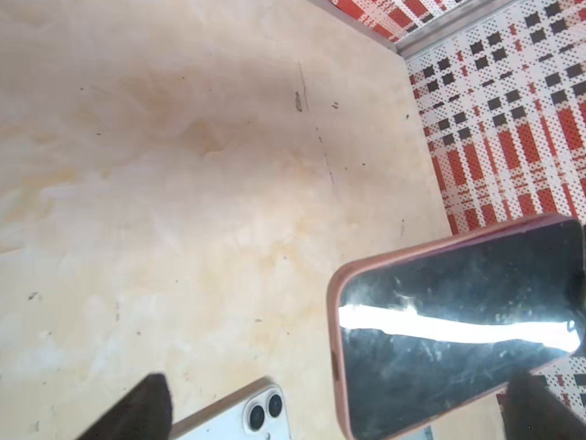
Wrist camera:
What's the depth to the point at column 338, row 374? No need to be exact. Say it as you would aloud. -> Sixteen centimetres.
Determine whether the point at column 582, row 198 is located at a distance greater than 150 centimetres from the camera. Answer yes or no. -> No.
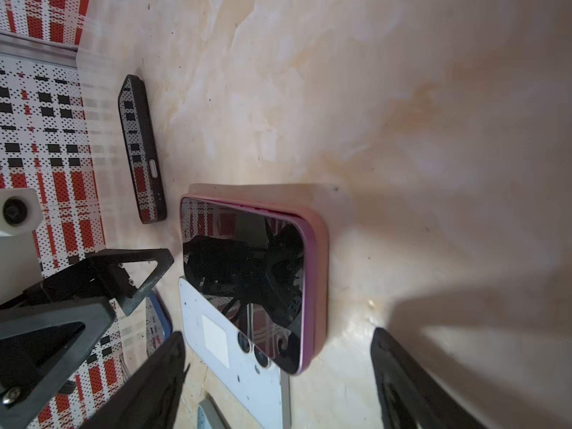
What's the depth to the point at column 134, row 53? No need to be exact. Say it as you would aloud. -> Twenty-six centimetres.
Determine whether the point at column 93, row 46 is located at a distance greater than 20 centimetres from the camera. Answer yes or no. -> Yes.
